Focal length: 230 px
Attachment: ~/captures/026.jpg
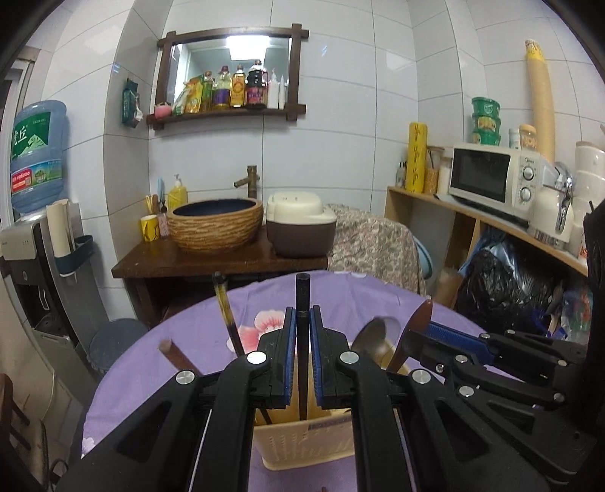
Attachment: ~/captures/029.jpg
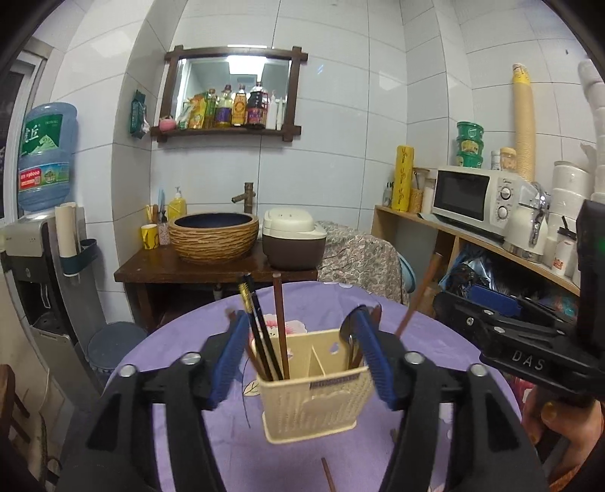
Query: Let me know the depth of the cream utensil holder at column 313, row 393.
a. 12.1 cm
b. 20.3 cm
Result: b. 20.3 cm
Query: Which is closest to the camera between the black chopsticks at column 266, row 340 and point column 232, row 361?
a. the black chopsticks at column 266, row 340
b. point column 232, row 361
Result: b. point column 232, row 361
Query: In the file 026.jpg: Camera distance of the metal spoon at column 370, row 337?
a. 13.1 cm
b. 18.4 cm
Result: b. 18.4 cm
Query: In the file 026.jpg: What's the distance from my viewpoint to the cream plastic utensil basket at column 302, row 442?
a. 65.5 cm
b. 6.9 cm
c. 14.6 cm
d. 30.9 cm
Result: c. 14.6 cm
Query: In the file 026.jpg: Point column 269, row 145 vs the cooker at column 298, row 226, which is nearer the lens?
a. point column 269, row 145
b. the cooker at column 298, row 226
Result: b. the cooker at column 298, row 226
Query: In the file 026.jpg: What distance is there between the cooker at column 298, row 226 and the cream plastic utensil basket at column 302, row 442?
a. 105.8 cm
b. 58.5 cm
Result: b. 58.5 cm
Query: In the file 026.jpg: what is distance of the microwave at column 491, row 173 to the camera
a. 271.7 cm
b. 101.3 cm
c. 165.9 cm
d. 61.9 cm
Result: d. 61.9 cm
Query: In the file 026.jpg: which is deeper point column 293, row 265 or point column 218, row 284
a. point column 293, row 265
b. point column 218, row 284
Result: a. point column 293, row 265
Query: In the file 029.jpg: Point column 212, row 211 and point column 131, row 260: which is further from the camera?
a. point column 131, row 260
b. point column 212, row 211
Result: b. point column 212, row 211
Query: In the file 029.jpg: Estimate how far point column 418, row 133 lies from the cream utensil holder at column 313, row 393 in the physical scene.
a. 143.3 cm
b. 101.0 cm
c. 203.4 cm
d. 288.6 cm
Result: a. 143.3 cm
